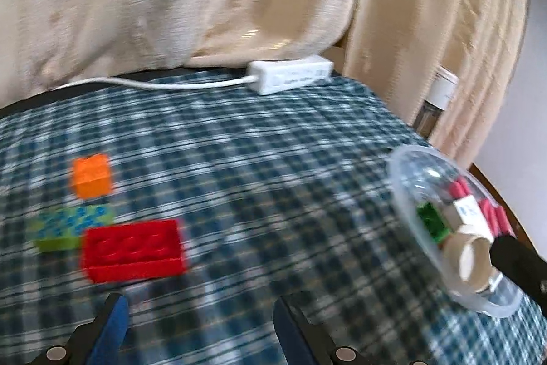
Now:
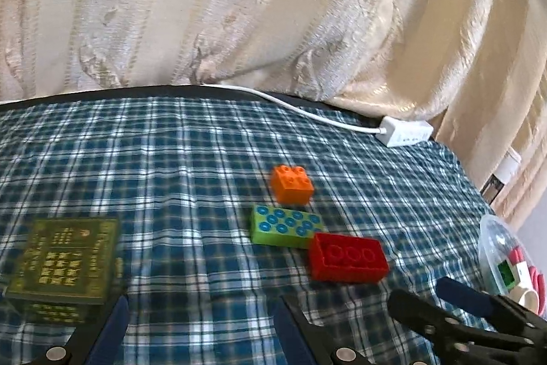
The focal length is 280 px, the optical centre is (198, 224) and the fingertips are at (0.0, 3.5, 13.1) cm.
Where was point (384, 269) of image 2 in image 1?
[181, 256]
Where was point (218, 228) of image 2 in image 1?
[15, 242]
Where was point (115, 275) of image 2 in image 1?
out of view
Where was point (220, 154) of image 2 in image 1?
[39, 162]
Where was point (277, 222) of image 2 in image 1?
[56, 225]
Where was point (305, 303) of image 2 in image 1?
[78, 311]
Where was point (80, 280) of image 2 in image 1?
out of view
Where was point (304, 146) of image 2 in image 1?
[136, 124]
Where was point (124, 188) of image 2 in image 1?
out of view
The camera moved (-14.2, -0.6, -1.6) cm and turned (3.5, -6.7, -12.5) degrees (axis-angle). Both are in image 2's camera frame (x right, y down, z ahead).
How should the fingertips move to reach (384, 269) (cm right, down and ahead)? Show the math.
Same point in image 1: (181, 256)
Lens distortion: too large to triangulate
Depth ≈ 18.1 cm
Right of the camera ≈ 14.5 cm
Down from the camera ≈ 3.6 cm
Offset = (right, down, depth) − fingertips = (14.5, 3.6, 18.1) − (0.0, 3.5, 13.1) = (14.5, 0.1, 5.0) cm
Is that point where the fingertips would close? no
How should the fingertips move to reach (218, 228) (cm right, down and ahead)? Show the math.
Same point in image 1: (15, 242)
Lens distortion: too large to triangulate
Depth ≈ 22.0 cm
Right of the camera = (x − centre x) × depth ÷ focal length = (218 − 198) × 22.0 ÷ 280 = 1.6 cm
Down from the camera = (y − centre y) × depth ÷ focal length = (228 − 224) × 22.0 ÷ 280 = 0.3 cm
Offset = (right, down, depth) − fingertips = (1.6, 0.3, 22.0) − (0.0, 3.5, 13.1) = (1.6, -3.2, 8.9) cm
Is that point where the fingertips would close? no
